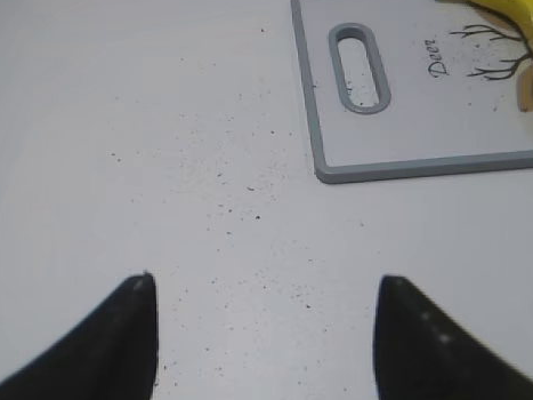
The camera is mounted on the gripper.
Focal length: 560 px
(1) Does the cutting board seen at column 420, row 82 appear on the left or right relative to the tool tip?
Solution: right
(2) Along the approach direction, how far must the gripper still advance to reach the cutting board, in centimeters? No need to be exact.
Solution: 35
